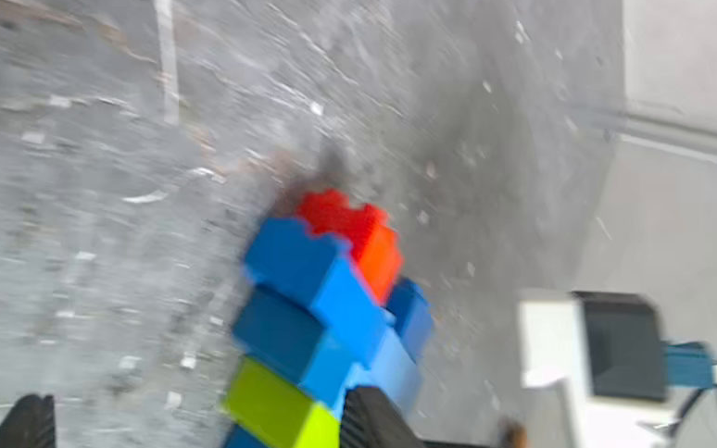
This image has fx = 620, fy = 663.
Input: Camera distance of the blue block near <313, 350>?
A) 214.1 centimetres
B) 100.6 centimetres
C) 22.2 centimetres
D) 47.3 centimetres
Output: C) 22.2 centimetres
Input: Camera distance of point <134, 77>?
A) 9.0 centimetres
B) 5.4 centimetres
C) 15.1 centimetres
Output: C) 15.1 centimetres
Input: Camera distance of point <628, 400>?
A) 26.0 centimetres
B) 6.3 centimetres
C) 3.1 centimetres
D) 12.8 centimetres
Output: A) 26.0 centimetres
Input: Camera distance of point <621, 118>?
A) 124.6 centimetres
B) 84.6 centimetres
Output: B) 84.6 centimetres
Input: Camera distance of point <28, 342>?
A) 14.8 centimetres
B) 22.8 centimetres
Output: A) 14.8 centimetres
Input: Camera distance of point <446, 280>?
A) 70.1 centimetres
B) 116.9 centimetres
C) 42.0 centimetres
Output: C) 42.0 centimetres
